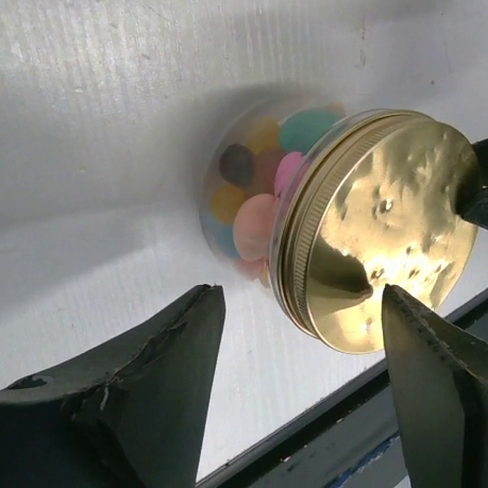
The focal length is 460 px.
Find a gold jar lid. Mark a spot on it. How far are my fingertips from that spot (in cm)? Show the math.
Where the fingertips would meet: pixel (306, 295), depth ≈ 14.9 cm
Gold jar lid: pixel (375, 233), depth ≈ 13.8 cm
Ahead = object depth - fingertip depth = 13.8 - 14.9 = -1.1 cm
Right of the fingertips ≈ 2.1 cm
Down from the fingertips ≈ -2.0 cm
Total distance = √(ahead² + right² + down²) = √((-1.1)² + 2.1² + (-2.0)²) = 3.1 cm
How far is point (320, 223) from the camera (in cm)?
12.4
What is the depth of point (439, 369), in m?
0.08
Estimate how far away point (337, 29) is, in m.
0.18
